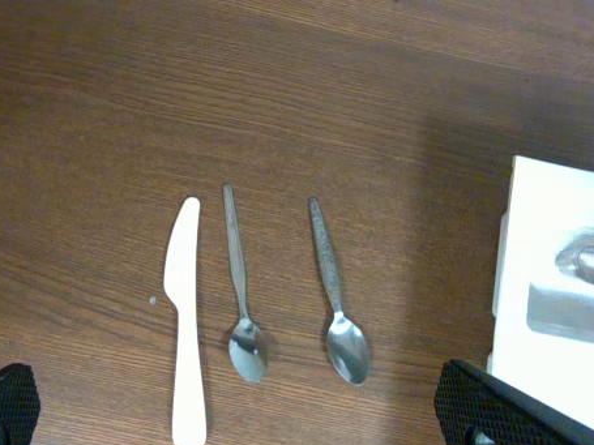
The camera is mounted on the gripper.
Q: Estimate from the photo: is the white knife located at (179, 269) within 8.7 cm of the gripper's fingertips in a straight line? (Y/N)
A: N
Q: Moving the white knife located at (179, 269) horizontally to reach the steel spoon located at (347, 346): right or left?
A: right
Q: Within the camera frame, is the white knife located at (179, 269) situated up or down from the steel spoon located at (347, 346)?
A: up
